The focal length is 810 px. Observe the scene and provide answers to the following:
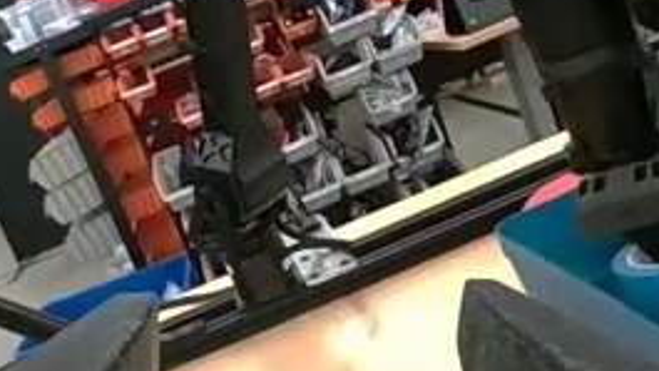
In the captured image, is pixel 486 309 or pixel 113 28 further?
pixel 113 28

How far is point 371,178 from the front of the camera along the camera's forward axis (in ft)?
8.18

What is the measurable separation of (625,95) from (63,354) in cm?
44.7

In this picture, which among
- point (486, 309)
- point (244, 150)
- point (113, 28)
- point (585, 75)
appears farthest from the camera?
point (113, 28)

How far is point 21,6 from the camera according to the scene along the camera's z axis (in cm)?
263.1

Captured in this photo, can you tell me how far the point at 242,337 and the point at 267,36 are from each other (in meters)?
1.83

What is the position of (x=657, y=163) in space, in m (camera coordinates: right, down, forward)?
(0.183, -0.013, 0.478)

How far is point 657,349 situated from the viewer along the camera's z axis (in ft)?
1.32

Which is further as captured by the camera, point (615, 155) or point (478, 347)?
point (615, 155)

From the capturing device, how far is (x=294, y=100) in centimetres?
248.3

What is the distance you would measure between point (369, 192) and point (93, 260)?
3.715 ft

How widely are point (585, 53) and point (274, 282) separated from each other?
1.221 feet

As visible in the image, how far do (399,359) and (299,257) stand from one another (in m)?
0.20

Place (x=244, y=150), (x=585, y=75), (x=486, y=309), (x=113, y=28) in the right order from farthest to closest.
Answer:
(x=113, y=28) → (x=244, y=150) → (x=585, y=75) → (x=486, y=309)

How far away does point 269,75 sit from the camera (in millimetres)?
2462

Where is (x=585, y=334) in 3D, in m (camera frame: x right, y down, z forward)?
(0.027, 0.016, 0.089)

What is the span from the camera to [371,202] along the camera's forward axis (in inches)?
100.01

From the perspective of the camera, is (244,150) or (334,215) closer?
(244,150)

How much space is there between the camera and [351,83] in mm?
2446

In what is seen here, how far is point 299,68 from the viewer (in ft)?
8.05

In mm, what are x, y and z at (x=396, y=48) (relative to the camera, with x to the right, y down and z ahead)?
(190, -408, 2417)

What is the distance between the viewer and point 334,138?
2.54 m

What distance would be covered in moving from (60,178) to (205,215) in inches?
87.97
